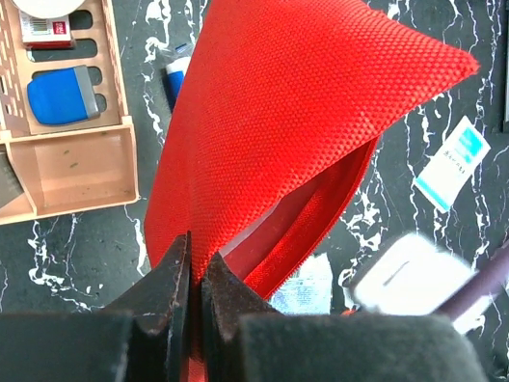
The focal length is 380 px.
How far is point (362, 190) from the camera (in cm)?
42.0
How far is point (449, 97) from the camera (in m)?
0.431
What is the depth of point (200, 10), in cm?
35.0
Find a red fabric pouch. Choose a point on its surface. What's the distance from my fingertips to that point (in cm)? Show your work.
Where the fingertips would meet: at (195, 241), depth ≈ 14.9 cm
Red fabric pouch: at (300, 75), depth ≈ 9.7 cm
Forward = object depth - fingertip depth = 9.7 - 14.9 = -5.2 cm
Right of the fingertips ≈ 2.8 cm
Down from the fingertips ≈ -4.9 cm
Straight-line distance = sqrt(forward^2 + right^2 + down^2) = sqrt((-5.2)^2 + 2.8^2 + (-4.9)^2) = 7.7 cm
